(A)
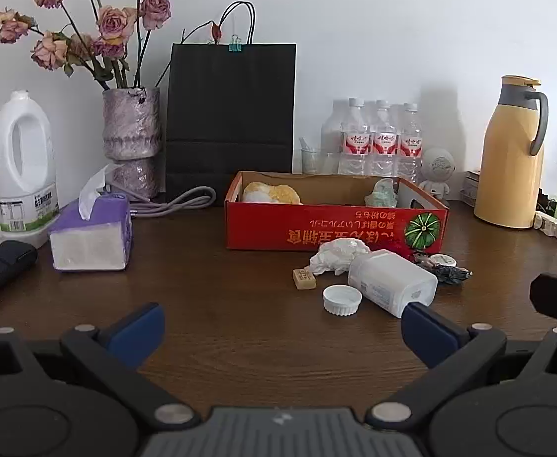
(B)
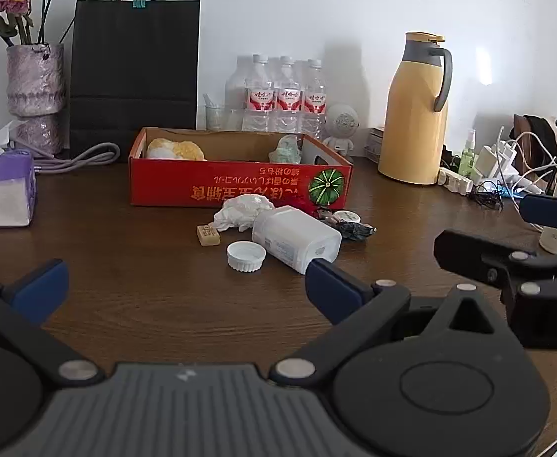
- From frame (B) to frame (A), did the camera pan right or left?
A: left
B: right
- A
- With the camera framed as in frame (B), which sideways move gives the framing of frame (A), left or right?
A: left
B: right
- A
